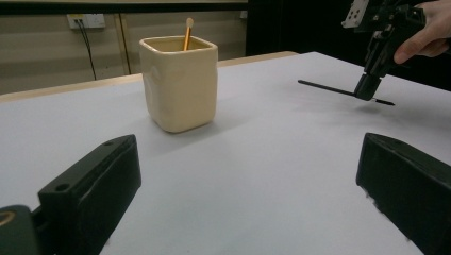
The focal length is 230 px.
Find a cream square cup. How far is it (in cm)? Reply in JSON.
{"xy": [179, 71], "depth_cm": 26.3}
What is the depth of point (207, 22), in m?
1.681
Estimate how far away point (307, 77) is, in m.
0.530
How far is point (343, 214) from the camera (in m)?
0.217
